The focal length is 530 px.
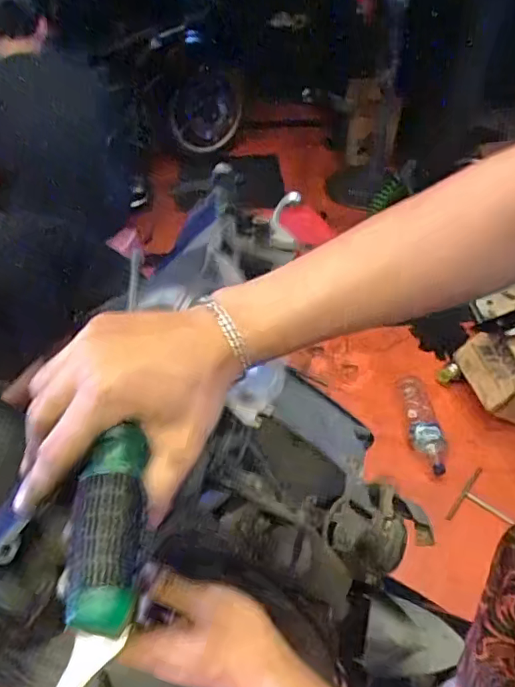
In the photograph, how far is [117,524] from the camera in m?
0.238

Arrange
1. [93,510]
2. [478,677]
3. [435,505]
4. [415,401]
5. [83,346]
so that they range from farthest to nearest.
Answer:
[415,401]
[435,505]
[478,677]
[83,346]
[93,510]

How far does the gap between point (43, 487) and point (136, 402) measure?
0.073 m

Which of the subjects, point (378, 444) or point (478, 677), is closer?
point (478, 677)

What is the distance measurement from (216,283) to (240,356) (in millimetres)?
164

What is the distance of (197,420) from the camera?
0.298 meters

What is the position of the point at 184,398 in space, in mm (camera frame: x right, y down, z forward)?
(-41, 30, 292)

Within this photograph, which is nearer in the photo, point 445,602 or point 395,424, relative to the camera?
point 445,602

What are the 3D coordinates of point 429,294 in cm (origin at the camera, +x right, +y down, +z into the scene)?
(10.7, -3.0, 32.8)

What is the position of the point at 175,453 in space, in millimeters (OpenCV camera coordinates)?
(-45, 60, 288)

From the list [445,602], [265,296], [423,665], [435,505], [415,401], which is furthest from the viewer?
[415,401]

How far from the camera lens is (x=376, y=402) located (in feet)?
5.203

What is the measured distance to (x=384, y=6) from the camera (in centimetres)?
30.8

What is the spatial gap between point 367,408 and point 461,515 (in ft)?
1.254

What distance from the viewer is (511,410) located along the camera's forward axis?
165.0 centimetres

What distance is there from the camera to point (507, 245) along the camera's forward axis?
1.008ft

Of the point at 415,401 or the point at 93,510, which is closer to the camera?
the point at 93,510

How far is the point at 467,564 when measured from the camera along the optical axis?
133.7 cm

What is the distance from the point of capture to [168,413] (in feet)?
0.942

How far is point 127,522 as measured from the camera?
0.790ft

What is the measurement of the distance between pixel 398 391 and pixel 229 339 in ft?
4.567

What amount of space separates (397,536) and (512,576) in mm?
148

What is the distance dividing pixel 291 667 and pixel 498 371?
53.17 inches
